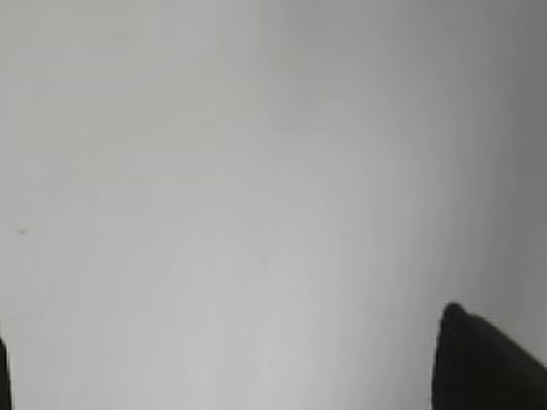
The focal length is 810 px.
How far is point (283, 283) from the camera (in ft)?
1.091

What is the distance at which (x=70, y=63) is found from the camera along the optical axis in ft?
1.086

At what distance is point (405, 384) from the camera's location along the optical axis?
332mm

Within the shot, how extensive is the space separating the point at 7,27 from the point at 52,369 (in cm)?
14.6

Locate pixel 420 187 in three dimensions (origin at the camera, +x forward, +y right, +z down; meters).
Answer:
(0.324, 0.058, -0.007)

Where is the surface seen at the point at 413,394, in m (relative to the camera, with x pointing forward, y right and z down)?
(0.332, 0.057, 0.077)

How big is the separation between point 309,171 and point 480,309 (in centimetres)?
8.7

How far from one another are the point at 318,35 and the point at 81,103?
0.330 feet

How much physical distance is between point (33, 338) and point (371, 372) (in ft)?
0.470

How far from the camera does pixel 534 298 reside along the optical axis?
1.066ft

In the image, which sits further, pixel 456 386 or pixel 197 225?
pixel 197 225

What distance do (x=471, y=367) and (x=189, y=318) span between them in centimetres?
23.6

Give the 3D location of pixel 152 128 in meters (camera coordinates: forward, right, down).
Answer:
(0.331, -0.050, -0.032)

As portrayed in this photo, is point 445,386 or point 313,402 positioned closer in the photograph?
point 445,386

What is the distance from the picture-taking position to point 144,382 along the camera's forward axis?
0.342m

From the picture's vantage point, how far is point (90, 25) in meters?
0.329

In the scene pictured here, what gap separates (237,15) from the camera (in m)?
0.324

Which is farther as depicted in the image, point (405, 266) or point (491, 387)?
point (405, 266)

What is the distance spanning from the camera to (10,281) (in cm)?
34.2

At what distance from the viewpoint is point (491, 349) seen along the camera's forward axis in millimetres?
105

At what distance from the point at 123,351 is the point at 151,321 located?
0.059 feet
